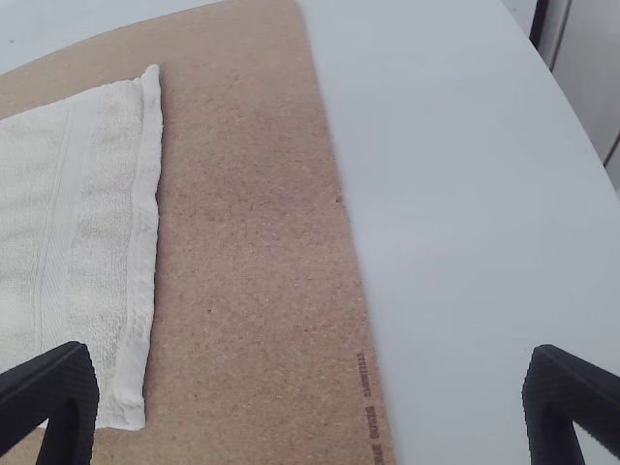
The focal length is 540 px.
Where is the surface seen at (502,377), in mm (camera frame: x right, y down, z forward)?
(97, 70, 257)

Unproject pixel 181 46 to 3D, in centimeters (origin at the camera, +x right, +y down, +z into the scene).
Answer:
(-11.1, -16.3, 40.0)

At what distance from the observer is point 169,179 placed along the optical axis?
33.6 cm

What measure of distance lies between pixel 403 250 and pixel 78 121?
26.7 cm

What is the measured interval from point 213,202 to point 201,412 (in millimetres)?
129

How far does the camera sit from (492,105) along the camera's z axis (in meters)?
0.343

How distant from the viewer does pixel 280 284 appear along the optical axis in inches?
11.53

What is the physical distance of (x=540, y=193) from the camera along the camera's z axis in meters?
0.307

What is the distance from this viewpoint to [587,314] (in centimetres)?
26.7

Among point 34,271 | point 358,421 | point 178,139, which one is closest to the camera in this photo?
point 358,421

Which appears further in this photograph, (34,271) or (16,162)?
(16,162)

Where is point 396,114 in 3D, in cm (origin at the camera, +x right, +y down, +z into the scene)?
(5.3, -8.7, 34.4)

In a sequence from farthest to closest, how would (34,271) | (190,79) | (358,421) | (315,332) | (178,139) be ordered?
(190,79) > (178,139) > (34,271) > (315,332) > (358,421)

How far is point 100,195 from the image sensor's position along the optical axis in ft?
1.088

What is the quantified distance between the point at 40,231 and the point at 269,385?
194 mm

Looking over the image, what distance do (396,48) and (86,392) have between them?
35.0 centimetres

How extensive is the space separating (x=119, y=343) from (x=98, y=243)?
7.1cm

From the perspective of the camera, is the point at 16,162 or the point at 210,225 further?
the point at 16,162

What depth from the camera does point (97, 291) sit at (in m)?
0.295

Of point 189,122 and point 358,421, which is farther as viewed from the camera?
point 189,122

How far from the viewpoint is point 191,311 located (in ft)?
0.951

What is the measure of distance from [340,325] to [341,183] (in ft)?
0.296

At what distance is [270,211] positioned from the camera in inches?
12.46
